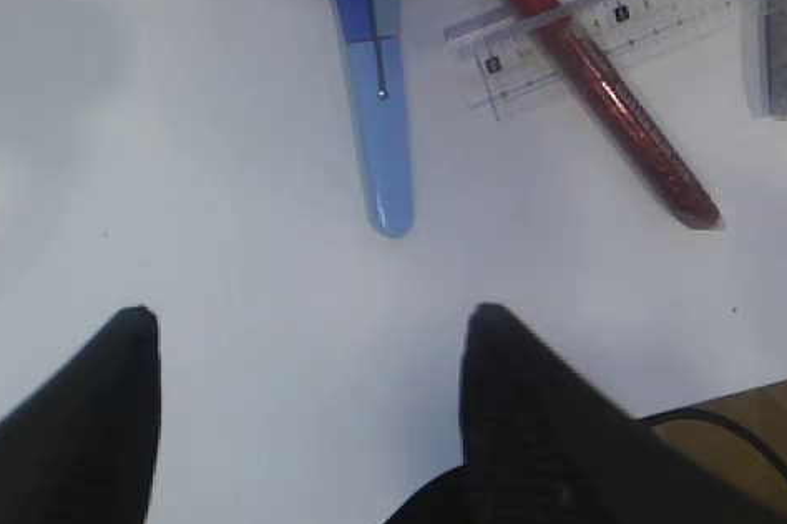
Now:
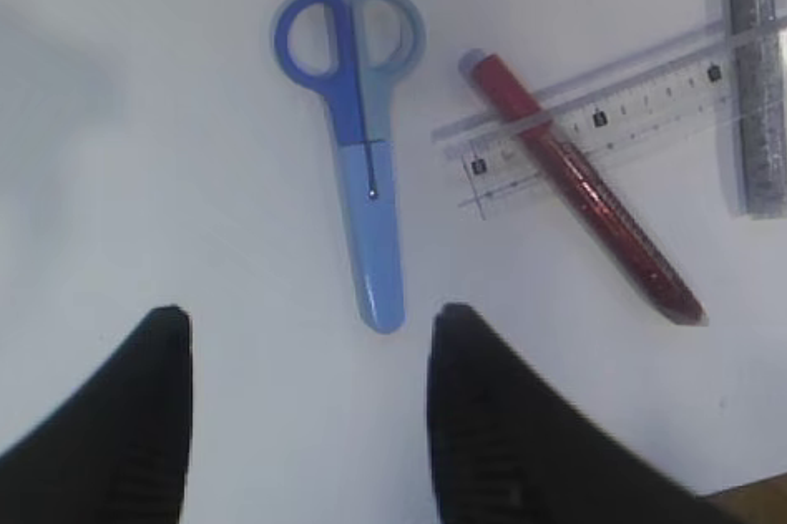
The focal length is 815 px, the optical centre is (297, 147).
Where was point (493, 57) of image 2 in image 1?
out of view
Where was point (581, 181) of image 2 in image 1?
[600, 80]
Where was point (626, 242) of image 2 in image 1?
[645, 143]
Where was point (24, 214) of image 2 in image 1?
[18, 114]
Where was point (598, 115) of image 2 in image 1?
[620, 9]
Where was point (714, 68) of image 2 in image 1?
out of view
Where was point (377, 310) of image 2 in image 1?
[386, 217]
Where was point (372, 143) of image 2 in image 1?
[382, 40]
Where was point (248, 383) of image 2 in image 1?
[254, 287]
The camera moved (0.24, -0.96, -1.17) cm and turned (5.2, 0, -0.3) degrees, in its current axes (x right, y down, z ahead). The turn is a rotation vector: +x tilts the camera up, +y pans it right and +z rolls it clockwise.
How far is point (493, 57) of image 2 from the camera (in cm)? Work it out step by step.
Match in image 1: out of view, so can't triangulate
Estimated depth: about 29.2 cm
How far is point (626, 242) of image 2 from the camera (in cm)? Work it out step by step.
Match in image 1: (645, 143)
Lens distortion: small
With the camera's turn undone = (645, 143) rotated by (-5.2, 0, 0.3) degrees = (646, 219)
Parallax in y = 219 - 242 = -23 px
Pixels from centre = 219 - 147 = 72 px
Depth = (focal length * move down - pixels from centre * move ahead) / parallax = (815 * (-0.96) - 72 * (-1.17)) / (-23) = (-782.4 - (-84.24)) / (-23) = -698.16 / (-23) = 30.4 cm
